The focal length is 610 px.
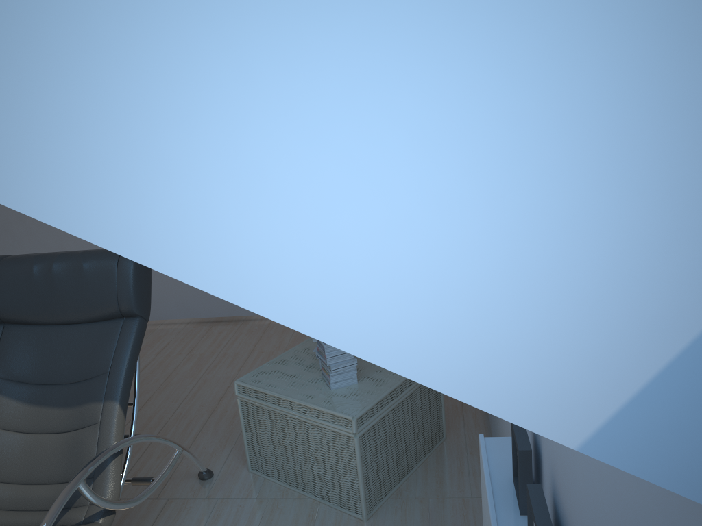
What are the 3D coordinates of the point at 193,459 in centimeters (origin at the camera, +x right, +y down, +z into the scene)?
(-75, 95, 292)

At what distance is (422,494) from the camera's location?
2.78 meters

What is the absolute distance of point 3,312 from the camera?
2611 millimetres

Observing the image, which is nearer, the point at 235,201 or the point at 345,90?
the point at 345,90

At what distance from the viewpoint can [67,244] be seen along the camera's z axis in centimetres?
517

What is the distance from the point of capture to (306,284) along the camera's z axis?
0.40 meters

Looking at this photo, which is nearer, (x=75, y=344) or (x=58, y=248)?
(x=75, y=344)

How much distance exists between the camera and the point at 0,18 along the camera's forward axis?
38 cm

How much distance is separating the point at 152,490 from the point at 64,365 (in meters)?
0.64

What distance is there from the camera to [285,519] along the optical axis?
8.89ft

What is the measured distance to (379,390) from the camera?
2.71 metres

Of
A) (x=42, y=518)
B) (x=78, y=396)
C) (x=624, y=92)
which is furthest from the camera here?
(x=78, y=396)

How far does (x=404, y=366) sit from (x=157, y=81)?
24cm

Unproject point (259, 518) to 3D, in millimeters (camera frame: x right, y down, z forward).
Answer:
(-412, 1149, 2736)

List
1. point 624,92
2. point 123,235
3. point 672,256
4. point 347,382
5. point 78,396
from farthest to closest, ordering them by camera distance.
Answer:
1. point 347,382
2. point 78,396
3. point 123,235
4. point 672,256
5. point 624,92

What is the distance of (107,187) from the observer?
15.8 inches

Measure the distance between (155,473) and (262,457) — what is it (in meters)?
0.61

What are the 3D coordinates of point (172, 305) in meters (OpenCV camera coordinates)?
(-1.53, 0.36, 5.21)

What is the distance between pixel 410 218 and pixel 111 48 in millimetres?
212

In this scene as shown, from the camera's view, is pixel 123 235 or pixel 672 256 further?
pixel 123 235

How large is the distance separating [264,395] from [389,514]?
2.52 feet

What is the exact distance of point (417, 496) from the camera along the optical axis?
2773 millimetres

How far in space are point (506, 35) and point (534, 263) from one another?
0.45 ft
